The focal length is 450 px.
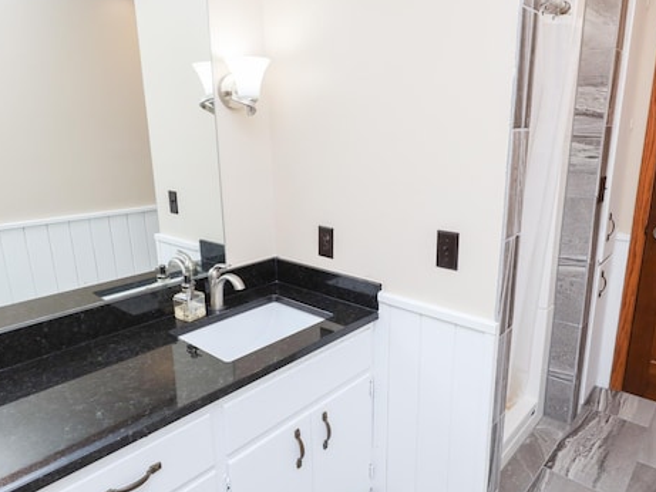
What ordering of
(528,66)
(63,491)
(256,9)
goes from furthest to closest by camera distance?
(256,9)
(528,66)
(63,491)

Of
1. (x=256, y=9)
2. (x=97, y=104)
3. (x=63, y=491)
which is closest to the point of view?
(x=63, y=491)

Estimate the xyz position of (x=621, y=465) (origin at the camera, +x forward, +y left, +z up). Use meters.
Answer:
(1.95, -1.33, -1.00)

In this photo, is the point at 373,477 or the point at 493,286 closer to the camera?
the point at 493,286

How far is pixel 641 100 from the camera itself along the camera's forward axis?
2129mm

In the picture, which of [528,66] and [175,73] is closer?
[528,66]

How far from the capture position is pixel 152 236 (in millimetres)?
1613

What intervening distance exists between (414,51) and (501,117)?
350mm

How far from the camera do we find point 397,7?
1.36 m

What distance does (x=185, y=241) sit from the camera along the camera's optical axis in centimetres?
170

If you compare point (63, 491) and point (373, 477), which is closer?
point (63, 491)

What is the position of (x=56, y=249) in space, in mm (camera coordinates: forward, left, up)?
(1438, 810, -10)

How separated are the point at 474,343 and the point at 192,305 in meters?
0.96

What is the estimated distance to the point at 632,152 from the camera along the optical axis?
220 centimetres

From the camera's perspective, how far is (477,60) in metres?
1.22

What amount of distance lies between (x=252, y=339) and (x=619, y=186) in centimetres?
195

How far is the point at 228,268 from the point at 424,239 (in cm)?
74

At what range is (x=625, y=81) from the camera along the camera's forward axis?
1927mm

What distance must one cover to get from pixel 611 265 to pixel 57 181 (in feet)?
8.35

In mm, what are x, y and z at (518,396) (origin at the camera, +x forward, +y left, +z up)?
(2237, -980, -768)

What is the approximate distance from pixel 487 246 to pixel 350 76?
2.40 feet

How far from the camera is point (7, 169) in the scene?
4.35ft

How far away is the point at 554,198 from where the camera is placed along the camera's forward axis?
1744mm
